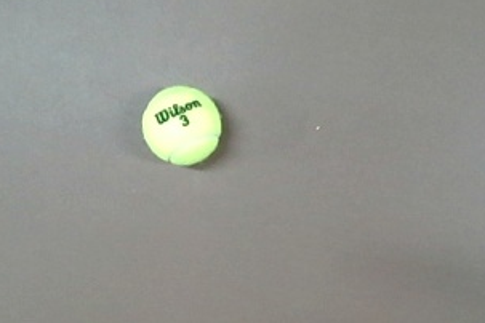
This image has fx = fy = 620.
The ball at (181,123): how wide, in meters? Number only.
0.067
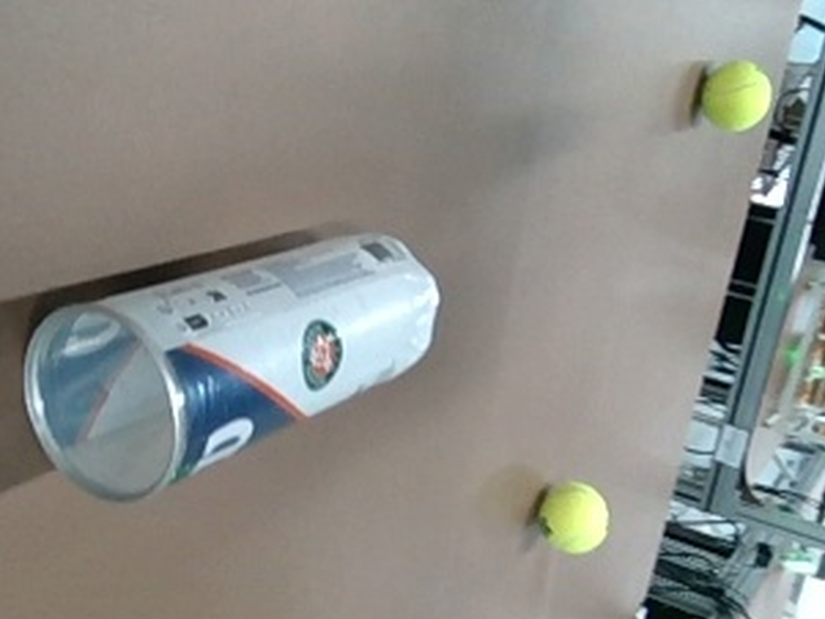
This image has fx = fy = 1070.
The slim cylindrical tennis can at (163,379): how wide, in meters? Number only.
0.070
